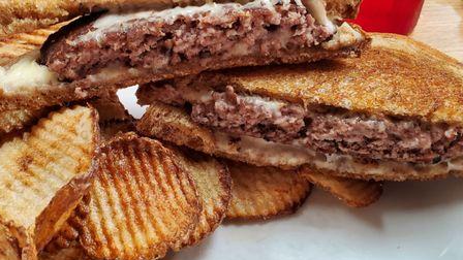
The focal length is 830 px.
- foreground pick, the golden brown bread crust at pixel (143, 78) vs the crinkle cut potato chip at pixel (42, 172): the crinkle cut potato chip
